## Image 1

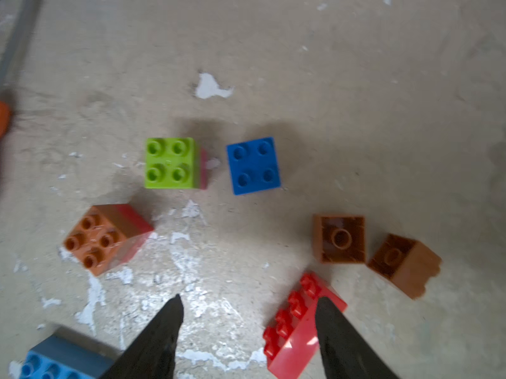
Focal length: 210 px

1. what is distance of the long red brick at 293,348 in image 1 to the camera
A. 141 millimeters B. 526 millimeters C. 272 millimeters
A.
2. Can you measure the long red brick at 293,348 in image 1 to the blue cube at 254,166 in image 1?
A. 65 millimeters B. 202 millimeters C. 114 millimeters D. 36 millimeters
C.
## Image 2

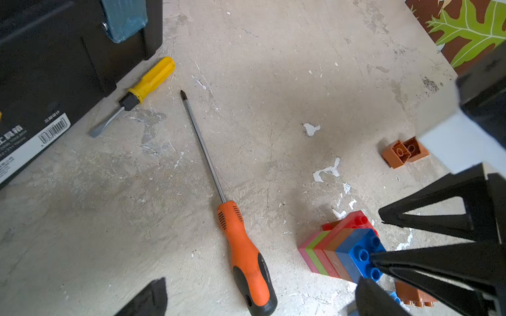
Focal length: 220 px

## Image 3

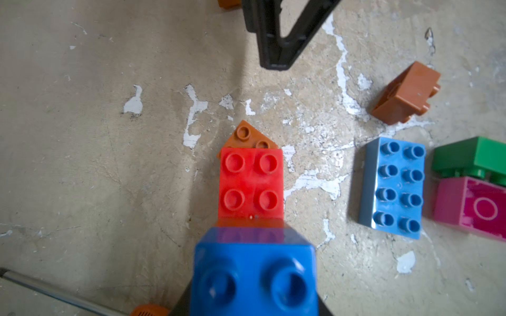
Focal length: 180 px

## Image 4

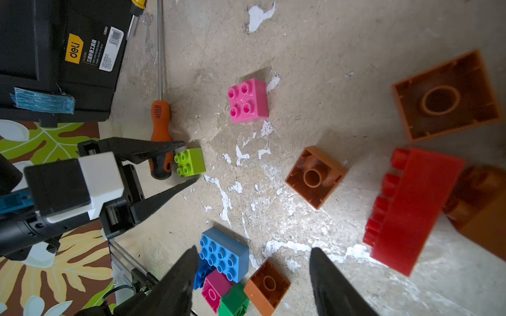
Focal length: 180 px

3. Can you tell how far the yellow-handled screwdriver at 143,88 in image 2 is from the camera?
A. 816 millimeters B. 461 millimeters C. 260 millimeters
C.
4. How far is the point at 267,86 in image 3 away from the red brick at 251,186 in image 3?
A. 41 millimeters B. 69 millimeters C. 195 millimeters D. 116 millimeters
D.
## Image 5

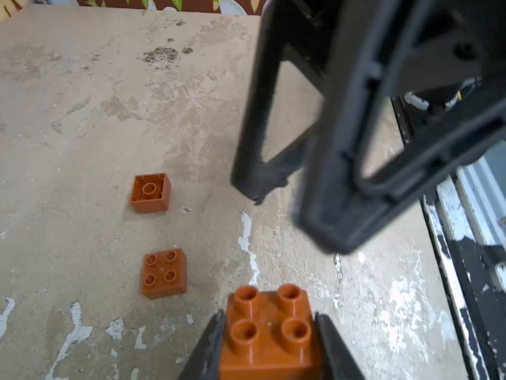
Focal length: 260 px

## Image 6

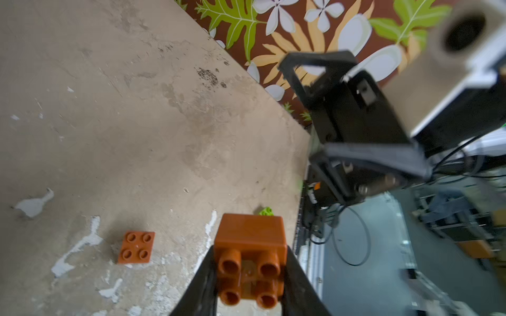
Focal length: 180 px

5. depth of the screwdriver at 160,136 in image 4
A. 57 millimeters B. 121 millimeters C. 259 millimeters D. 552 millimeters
C.
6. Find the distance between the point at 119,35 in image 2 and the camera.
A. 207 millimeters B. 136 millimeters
A.
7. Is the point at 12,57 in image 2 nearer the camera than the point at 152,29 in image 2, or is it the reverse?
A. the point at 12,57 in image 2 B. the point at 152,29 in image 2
A.
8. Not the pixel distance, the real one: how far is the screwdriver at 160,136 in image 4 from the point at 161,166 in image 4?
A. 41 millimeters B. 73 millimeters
A.
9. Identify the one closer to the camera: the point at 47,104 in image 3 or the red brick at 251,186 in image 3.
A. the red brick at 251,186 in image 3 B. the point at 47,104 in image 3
A.
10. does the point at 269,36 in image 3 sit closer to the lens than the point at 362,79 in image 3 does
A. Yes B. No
A.
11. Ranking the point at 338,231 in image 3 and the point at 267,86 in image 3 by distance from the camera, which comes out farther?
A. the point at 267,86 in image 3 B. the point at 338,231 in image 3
A.
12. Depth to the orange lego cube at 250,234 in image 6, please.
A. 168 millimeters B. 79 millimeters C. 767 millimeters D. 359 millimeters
B.
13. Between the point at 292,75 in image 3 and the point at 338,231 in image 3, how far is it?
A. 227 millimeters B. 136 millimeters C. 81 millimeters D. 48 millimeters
B.
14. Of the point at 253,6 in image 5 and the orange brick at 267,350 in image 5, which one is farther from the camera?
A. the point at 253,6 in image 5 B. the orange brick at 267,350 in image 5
A.
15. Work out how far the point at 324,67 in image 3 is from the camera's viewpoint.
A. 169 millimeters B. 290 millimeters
A.
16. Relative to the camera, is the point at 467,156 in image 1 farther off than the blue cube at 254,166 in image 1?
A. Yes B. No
A.
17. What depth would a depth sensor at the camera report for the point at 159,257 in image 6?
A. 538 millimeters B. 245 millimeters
B.
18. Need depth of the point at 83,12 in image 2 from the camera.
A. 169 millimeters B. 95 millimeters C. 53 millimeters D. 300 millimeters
A.
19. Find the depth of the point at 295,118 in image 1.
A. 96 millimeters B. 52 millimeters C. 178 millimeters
C.
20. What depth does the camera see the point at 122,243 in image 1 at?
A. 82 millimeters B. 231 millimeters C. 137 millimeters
C.
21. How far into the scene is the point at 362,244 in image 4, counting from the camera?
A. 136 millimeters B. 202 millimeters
A.
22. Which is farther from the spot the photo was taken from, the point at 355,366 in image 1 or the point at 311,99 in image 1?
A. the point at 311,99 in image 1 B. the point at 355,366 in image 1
A.
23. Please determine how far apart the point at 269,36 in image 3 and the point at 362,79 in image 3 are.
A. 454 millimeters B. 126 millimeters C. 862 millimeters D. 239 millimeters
B.
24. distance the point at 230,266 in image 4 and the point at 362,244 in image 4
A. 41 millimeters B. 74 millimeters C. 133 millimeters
C.
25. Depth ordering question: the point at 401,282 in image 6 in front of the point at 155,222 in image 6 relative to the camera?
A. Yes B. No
B.
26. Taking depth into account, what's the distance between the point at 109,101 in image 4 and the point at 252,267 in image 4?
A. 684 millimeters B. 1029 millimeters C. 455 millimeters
C.
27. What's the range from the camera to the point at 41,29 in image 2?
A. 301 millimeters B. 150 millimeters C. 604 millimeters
B.
